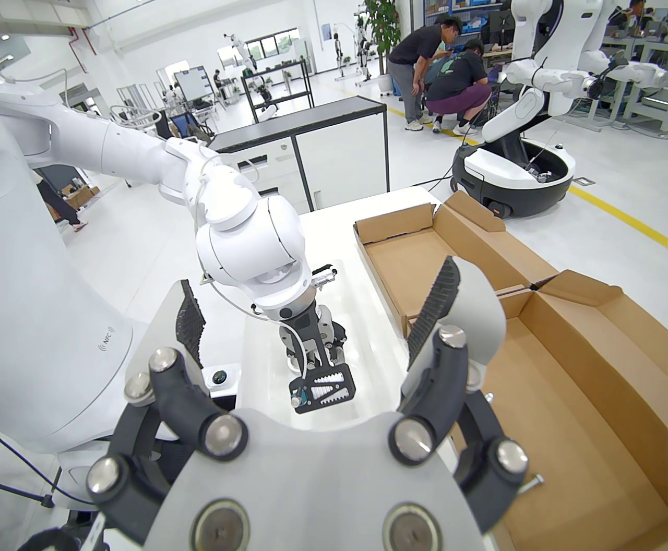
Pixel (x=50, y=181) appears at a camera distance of 294.6 cm.
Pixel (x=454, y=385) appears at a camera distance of 6.9 cm.
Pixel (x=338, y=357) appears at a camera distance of 38.1 cm.
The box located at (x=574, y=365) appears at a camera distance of 33.0 cm.
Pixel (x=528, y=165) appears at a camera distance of 153.4 cm.
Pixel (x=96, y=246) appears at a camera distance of 265.0 cm.
